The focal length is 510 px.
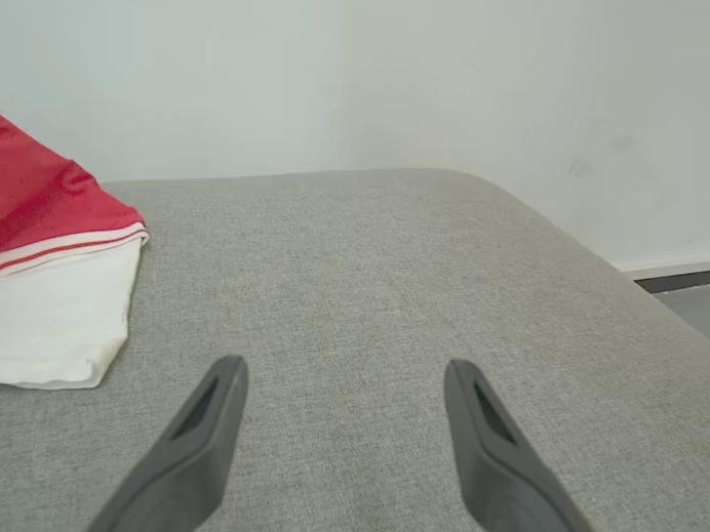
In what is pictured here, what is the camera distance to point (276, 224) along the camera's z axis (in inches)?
13.65

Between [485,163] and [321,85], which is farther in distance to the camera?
[485,163]

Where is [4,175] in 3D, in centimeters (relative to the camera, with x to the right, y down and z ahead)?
(-18.6, -4.8, 27.2)

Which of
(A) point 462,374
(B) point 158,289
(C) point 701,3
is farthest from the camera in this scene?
(C) point 701,3

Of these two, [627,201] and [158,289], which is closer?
[158,289]

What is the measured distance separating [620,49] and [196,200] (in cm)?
59.7

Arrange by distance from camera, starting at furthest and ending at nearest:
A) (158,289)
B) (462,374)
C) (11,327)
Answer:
(158,289) → (11,327) → (462,374)

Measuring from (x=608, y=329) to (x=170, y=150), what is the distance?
506 millimetres

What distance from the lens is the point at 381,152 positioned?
0.667m

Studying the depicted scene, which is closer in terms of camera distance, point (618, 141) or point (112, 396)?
point (112, 396)

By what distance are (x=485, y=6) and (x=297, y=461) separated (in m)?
0.601

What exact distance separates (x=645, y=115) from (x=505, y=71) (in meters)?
0.242

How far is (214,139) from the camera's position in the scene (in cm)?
60.7

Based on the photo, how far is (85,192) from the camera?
309mm

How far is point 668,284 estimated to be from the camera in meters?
0.918

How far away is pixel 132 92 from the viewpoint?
1.849 feet

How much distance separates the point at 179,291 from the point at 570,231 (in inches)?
27.53

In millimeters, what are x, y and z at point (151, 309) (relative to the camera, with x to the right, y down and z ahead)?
(-102, 22, 250)

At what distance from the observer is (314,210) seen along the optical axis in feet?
1.237

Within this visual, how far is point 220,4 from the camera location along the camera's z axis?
1.809 ft

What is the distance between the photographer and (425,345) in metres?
0.245

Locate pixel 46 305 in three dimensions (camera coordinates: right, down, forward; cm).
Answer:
(-15.0, 1.9, 24.2)

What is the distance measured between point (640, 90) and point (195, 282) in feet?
2.301
